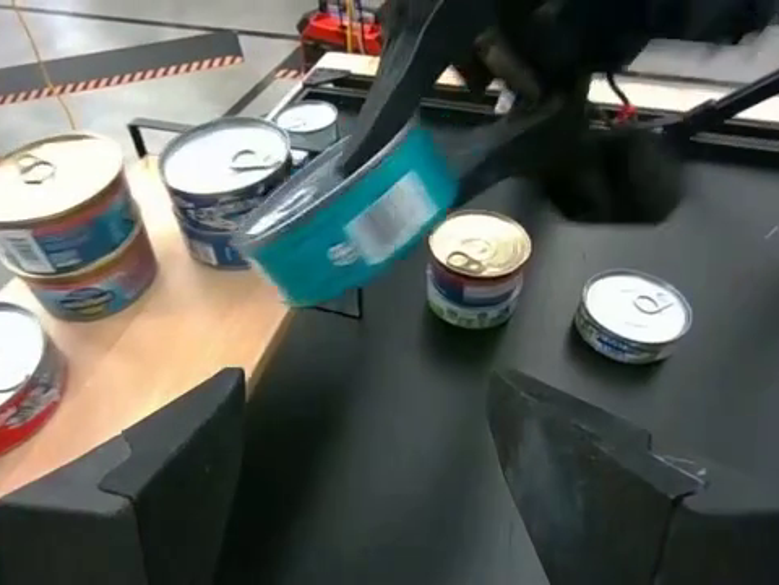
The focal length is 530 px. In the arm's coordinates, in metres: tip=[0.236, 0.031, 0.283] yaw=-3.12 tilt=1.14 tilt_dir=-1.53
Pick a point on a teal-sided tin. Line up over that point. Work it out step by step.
Teal-sided tin: at (336, 225)
Going straight down, the gripper lands: below the image
Gap right in the image ≈ -0.005 m
Gap up in the image ≈ 0.073 m
Image right, in the arm's axes = (cos(yaw), sin(yaw)) = (cos(-3.12), sin(-3.12)) = (-1.000, -0.022)
Image up, in the arm's axes = (-sin(yaw), cos(yaw)) = (0.022, -1.000)
Move = gap right × image right + gap up × image up = -0.005 × (-1.000, -0.022) + 0.073 × (0.022, -1.000) = (0.007, -0.073) m
Target = tip + move = (0.236, 0.031) + (0.007, -0.073) = (0.243, -0.042) m
Distance to move = √(0.007² + (-0.073)²) = 0.073 m
Lined up before moving (within 0.02 m)? 0.073 ≥ 0.02, so no
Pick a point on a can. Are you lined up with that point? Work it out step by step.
Can: at (51, 200)
Going straight down, the gripper lands: below the image
Gap right in the image ≈ -0.156 m
Gap up in the image ≈ 0.167 m
Image right, in the arm's axes = (cos(yaw), sin(yaw)) = (cos(-3.12), sin(-3.12)) = (-1.000, -0.022)
Image up, in the arm's axes = (-sin(yaw), cos(yaw)) = (0.022, -1.000)
Move = gap right × image right + gap up × image up = -0.156 × (-1.000, -0.022) + 0.167 × (0.022, -1.000) = (0.160, -0.164) m
Target = tip + move = (0.236, 0.031) + (0.160, -0.164) = (0.396, -0.133) m
Distance to move = √(0.160² + (-0.164)²) = 0.229 m
Lined up (within 0.02 m)? 0.229 ≥ 0.02, so no
